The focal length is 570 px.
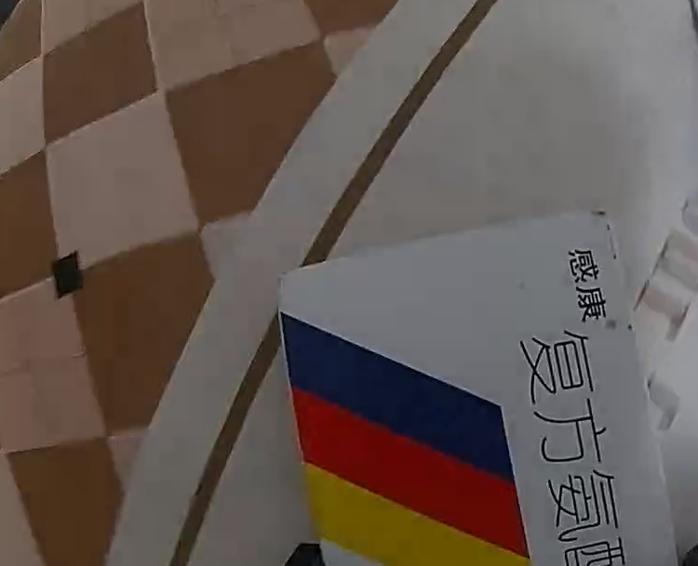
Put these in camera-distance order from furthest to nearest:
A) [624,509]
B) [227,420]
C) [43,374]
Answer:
[43,374] → [227,420] → [624,509]

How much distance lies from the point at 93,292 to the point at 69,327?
0.014 metres

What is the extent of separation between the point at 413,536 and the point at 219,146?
0.126 metres

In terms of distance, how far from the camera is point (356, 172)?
0.153 meters

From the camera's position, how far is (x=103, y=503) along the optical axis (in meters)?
0.154

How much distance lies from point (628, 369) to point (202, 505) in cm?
11.3

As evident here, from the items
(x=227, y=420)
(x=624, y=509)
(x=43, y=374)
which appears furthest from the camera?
(x=43, y=374)

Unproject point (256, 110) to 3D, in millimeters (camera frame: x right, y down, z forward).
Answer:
(-30, -53, 170)

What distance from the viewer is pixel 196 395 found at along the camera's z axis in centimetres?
15.2

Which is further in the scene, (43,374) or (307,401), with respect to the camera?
(43,374)

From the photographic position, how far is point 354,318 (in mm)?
107

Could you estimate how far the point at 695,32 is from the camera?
0.450ft

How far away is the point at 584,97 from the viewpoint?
14.0 centimetres

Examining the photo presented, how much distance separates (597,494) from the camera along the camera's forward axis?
0.295 feet

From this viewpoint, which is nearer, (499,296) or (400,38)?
(499,296)

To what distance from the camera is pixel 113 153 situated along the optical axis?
184 millimetres

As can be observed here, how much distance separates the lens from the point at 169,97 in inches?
7.19

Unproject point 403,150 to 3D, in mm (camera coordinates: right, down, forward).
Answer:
(13, -36, 151)

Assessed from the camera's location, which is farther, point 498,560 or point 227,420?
point 227,420

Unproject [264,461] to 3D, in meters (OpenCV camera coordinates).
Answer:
(-0.023, 0.044, 0.140)

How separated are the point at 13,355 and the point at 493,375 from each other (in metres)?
0.169

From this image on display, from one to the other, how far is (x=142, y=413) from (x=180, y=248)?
0.048 meters

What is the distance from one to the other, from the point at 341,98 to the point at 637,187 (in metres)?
0.085
